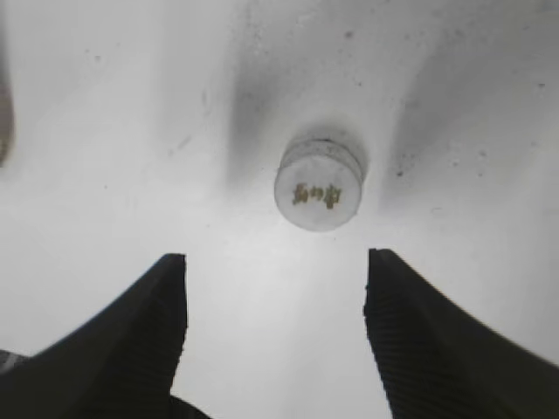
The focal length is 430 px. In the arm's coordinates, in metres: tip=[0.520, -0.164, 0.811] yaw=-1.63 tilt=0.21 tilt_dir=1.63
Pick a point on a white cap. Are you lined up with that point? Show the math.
White cap: at (319, 182)
Spot straight below the gripper: (296, 221)
Gap right in the image ≈ 0.008 m
Gap up in the image ≈ 0.020 m
Image right, in the arm's axes = (cos(yaw), sin(yaw)) = (cos(-1.63), sin(-1.63)) = (-0.059, -0.998)
Image up, in the arm's axes = (-sin(yaw), cos(yaw)) = (0.998, -0.059)
Move = gap right * image right + gap up * image up = 0.008 * (-0.059, -0.998) + 0.020 * (0.998, -0.059) = (0.019, -0.009) m
Goal = tip + move = (0.520, -0.164) + (0.019, -0.009) = (0.539, -0.173) m
Length of the move = sqrt(0.019^2 + (-0.009)^2) = 0.021 m
Lined up (within 0.02 m)? 0.021 >= 0.02, so no
